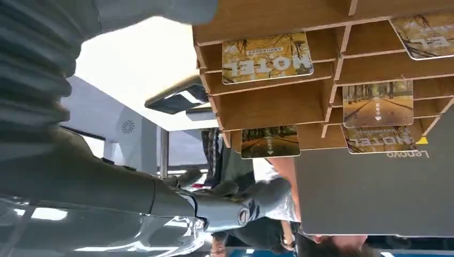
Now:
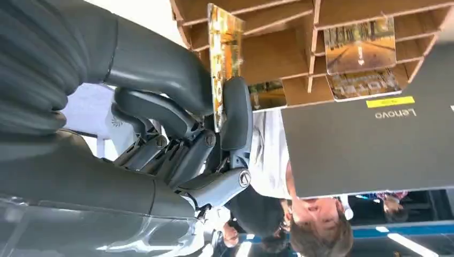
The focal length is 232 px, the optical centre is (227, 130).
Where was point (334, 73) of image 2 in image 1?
[350, 126]
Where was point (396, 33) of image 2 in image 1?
[415, 94]
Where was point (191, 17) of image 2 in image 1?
[215, 68]
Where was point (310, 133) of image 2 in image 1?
[320, 168]
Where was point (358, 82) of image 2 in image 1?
[374, 135]
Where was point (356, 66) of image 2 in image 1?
[373, 122]
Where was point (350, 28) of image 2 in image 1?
[369, 85]
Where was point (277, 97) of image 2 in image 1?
[290, 144]
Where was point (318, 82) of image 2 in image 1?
[332, 129]
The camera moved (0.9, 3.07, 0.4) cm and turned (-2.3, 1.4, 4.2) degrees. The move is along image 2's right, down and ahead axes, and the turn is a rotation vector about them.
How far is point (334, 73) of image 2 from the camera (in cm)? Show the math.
Match in image 1: (350, 126)
Lens distortion: small
With the camera's turn undone = (350, 126) rotated by (2.3, -1.4, -4.2) degrees = (342, 108)
Disparity in y = 108 − 73 = 35 px
Pixels from centre = 108 − 130 = -22 px
Depth = (focal length × move down − pixels from centre × move ahead) / disparity = (232 × 3.07 − (-22) × 0.4) / 35 = (712.24 − (-8.8)) / 35 = 721.04 / 35 = 20.6 cm
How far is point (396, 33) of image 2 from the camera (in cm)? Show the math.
Match in image 1: (415, 94)
Lens distortion: small
With the camera's turn undone = (415, 94) rotated by (2.3, -1.4, -4.2) degrees = (404, 72)
Disparity in y = 72 − 33 = 39 px
Pixels from centre = 72 − 130 = -58 px
Depth = (focal length × move down − pixels from centre × move ahead) / disparity = (232 × 3.07 − (-58) × 0.4) / 39 = (712.24 − (-23.2)) / 39 = 735.44 / 39 = 18.9 cm
